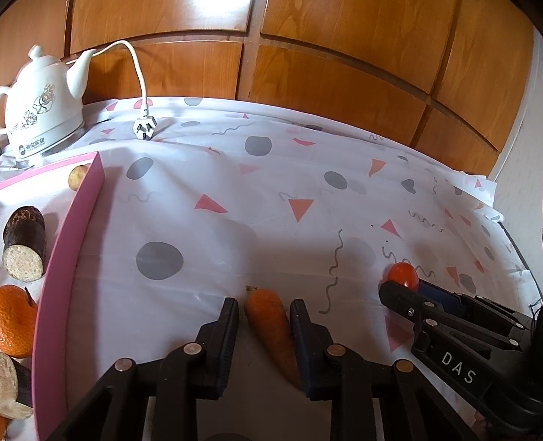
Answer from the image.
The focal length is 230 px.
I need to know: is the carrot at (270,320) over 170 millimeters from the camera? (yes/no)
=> no
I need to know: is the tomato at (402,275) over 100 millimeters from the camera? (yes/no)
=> yes
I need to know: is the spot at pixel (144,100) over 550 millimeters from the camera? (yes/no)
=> no
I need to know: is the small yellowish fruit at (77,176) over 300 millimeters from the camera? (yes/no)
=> no
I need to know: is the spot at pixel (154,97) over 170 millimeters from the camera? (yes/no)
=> yes
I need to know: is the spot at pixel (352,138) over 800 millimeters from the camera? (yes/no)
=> no
